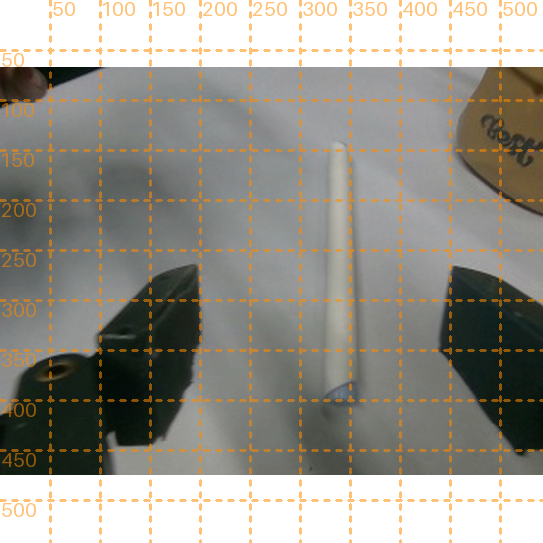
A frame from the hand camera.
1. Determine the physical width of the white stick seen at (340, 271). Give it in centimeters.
1.3 cm.
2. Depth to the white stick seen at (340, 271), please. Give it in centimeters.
16.3 cm.
